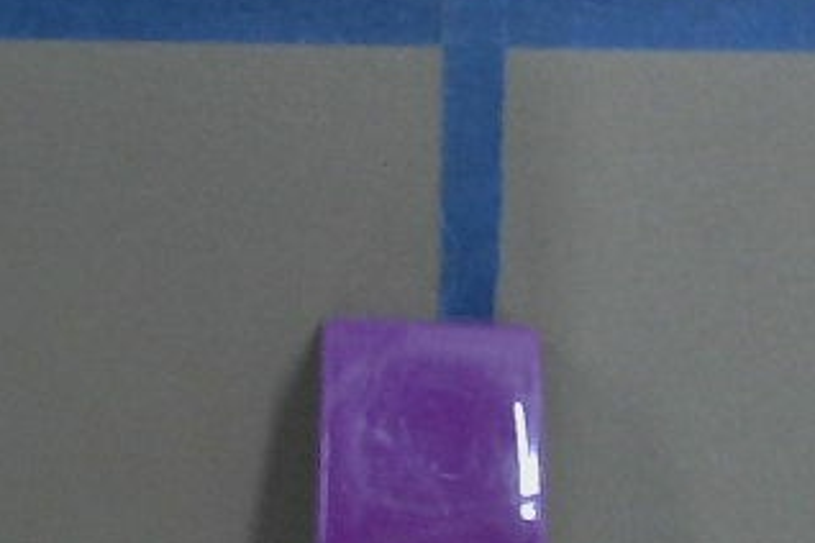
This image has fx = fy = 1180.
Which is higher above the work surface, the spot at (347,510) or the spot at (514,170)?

the spot at (347,510)

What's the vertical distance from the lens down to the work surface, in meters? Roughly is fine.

~0.19m

